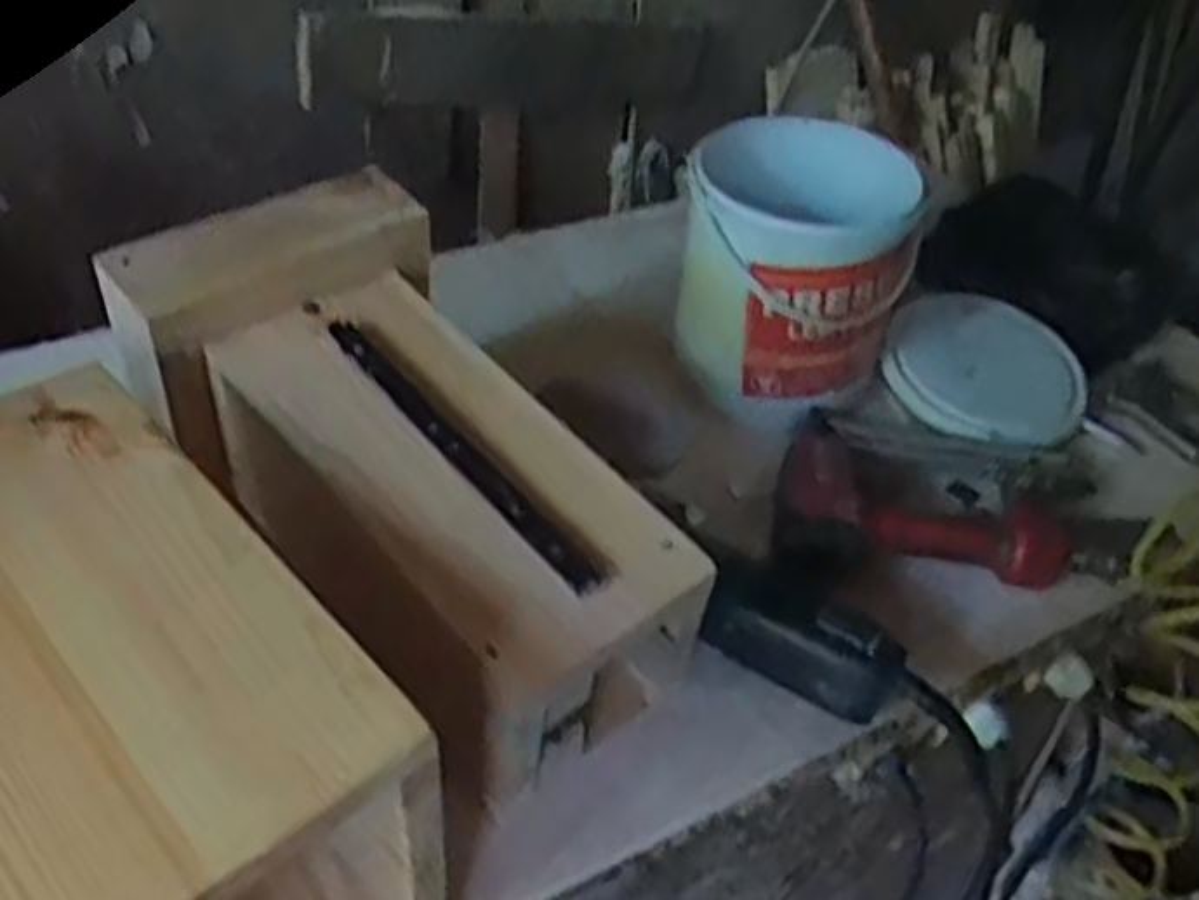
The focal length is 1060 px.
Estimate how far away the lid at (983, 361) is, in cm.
90.5
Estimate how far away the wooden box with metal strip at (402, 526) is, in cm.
66.0
